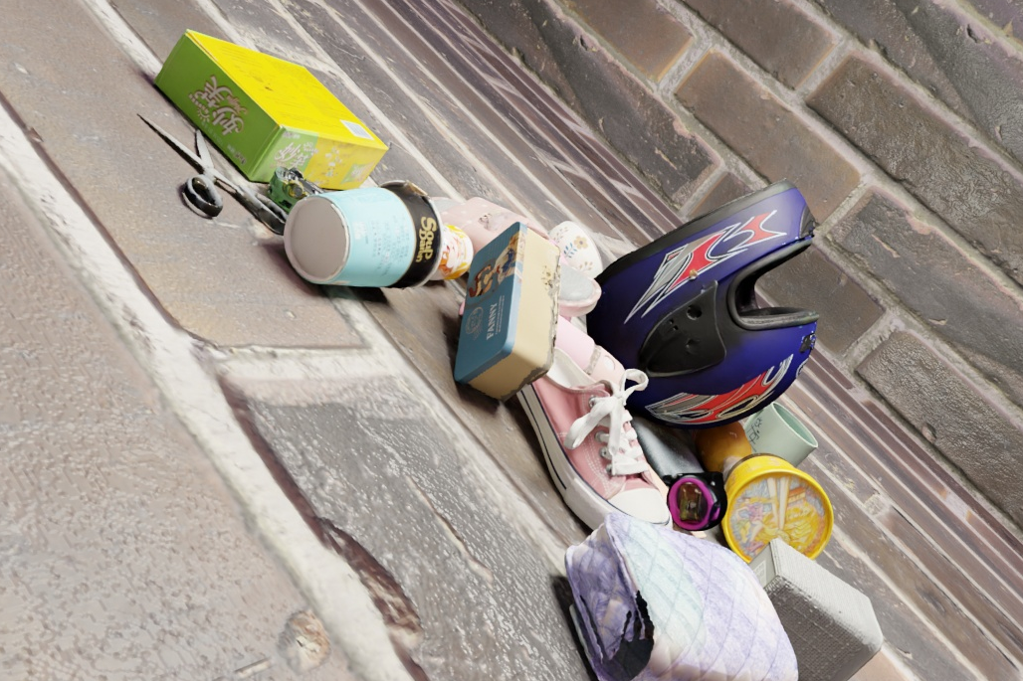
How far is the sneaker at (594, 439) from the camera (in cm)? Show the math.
Edges: (555, 349), (625, 513)
Actual size parallel to the image plane ~ 16.7 cm
Size in pixels = sqrt((625 - 555)**2 + (513 - 349)**2) = 178 px
Focal length ~ 910 px
Depth = focal length * actual size / size in pixels = 910 * 16.7 / 178 = 85.4 cm
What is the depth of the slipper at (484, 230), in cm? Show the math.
Edges: (436, 196), (592, 310)
Actual size parallel to the image plane ~ 23.2 cm
Size in pixels = sqrt((592 - 436)**2 + (310 - 196)**2) = 193 px
Depth = focal length * actual size / size in pixels = 910 * 23.2 / 193 = 109.4 cm
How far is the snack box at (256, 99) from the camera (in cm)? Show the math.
Edges: (188, 30), (353, 188)
Actual size parallel to the image plane ~ 25.0 cm
Size in pixels = sqrt((353 - 188)**2 + (188 - 30)**2) = 228 px
Depth = focal length * actual size / size in pixels = 910 * 25.0 / 228 = 99.8 cm
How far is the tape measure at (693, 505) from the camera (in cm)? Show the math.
Edges: (697, 473), (697, 531)
Actual size parallel to the image plane ~ 5.6 cm
Size in pixels = 531 - 473 = 58 px
Depth = focal length * actual size / size in pixels = 910 * 5.6 / 58 = 87.9 cm
